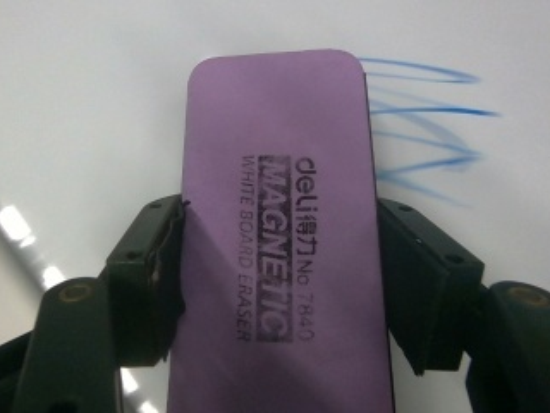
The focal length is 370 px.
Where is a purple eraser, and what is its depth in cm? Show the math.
Position in the image: (281, 345)
Edge pixels: (184, 231), (377, 231)
Apparent span = 377 - 184 = 193 px
Real span: about 4.3 cm
Distance from the camera = focal length * real span / apparent span = 370 * 4.3 / 193 = 8.2 cm
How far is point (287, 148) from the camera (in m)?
0.088
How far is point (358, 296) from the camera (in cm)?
7.9
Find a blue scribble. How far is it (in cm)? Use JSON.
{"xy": [458, 155], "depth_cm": 12.9}
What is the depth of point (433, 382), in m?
0.110
